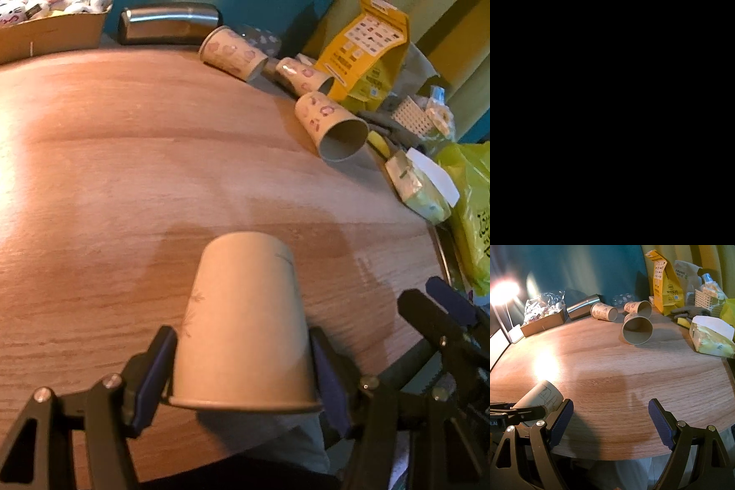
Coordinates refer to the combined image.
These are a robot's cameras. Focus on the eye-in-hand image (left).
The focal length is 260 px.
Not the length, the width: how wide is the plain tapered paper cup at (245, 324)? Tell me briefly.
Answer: 5.4cm
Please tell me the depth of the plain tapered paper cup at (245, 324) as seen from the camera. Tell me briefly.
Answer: Looks like 9.4cm.
